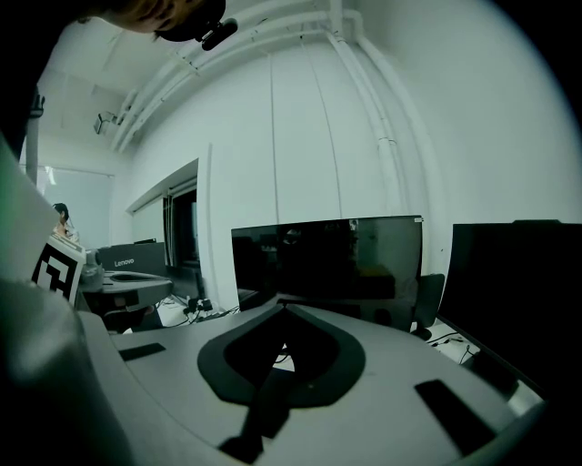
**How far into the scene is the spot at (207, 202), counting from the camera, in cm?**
approx. 79.1 cm

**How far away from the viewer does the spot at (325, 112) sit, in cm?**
approx. 57.4 cm

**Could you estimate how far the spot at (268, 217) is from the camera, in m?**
approx. 0.686 m

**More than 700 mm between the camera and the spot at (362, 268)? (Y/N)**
N

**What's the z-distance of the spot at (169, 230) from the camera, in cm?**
approx. 122.6 cm

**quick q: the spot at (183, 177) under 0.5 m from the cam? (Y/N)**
N

